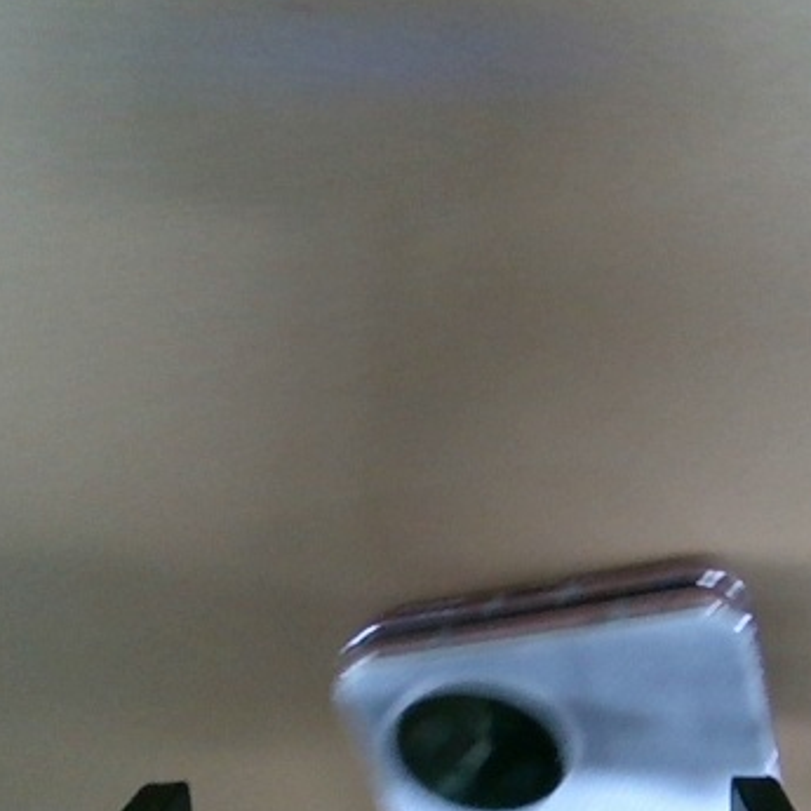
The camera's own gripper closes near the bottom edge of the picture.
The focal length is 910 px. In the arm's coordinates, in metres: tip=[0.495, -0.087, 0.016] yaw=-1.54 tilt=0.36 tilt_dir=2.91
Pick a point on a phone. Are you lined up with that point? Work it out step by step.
Phone: pixel (565, 760)
Where the gripper would land: (473, 734)
Offset right in the picture ≈ 0.018 m
Offset up in the picture ≈ -0.007 m
Picture right, in the arm's axes = (cos(yaw), sin(yaw)) = (cos(-1.54), sin(-1.54)) = (0.031, -1.000)
Picture up, in the arm's axes = (-sin(yaw), cos(yaw)) = (1.000, 0.031)
Move = offset right * picture right + offset up * picture up = 0.018 * (0.031, -1.000) + (-0.007) * (1.000, 0.031) = (-0.006, -0.018) m
New position = tip + move = (0.495, -0.087) + (-0.006, -0.018) = (0.489, -0.105) m
Length of the move = sqrt((-0.006)^2 + (-0.018)^2) = 0.019 m
Lined up (within 0.02 m)? 0.019 < 0.02, so yes
